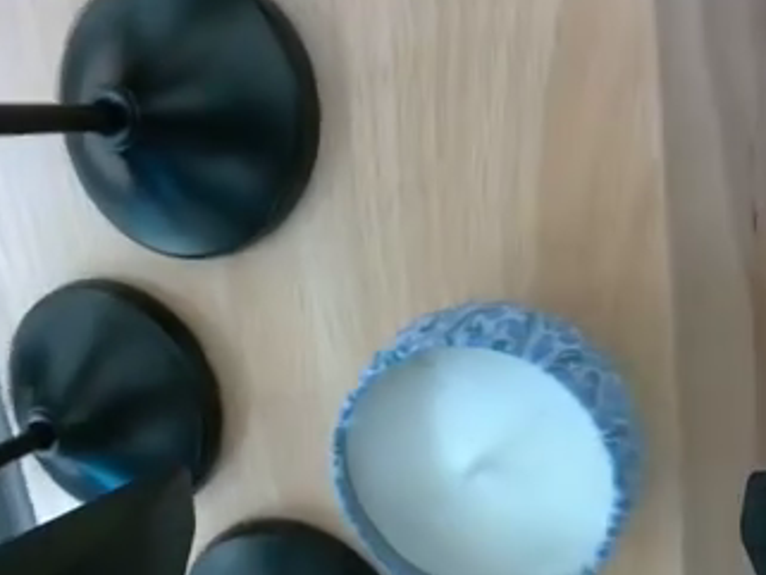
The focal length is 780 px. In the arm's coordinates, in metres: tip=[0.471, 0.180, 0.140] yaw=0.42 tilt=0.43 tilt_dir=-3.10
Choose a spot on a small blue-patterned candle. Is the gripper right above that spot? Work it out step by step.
Small blue-patterned candle: at (483, 480)
Going straight down, the gripper lands at: (536, 434)
Error right in the picture ≈ -0.011 m
Error up in the picture ≈ -0.012 m
Picture right, in the arm's axes = (cos(yaw), sin(yaw)) = (cos(0.42), sin(0.42)) = (0.913, 0.408)
Picture up, in the arm's axes = (-sin(yaw), cos(yaw)) = (-0.408, 0.913)
Move = error right · picture right + error up · picture up = -0.011 · (0.913, 0.408) + (-0.012) · (-0.408, 0.913) = (-0.005, -0.015) m
Goal = tip + move = (0.471, 0.180) + (-0.005, -0.015) = (0.466, 0.165) m
Distance to move = √((-0.005)² + (-0.015)²) = 0.016 m
Lined up (within 0.02 m)? 0.016 < 0.02, so yes
